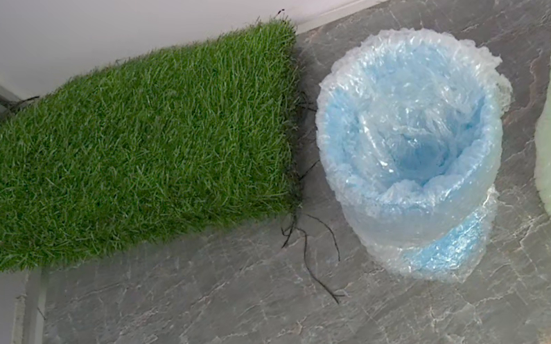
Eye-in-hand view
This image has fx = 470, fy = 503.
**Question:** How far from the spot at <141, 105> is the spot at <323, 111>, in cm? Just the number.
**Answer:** 31.5

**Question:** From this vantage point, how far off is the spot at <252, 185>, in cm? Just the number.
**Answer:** 42.2

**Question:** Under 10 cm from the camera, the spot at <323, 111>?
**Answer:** No

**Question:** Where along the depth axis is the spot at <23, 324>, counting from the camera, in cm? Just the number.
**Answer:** 53.8

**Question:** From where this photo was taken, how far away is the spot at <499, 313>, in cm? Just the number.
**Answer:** 31.2

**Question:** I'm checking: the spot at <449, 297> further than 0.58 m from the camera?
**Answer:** No

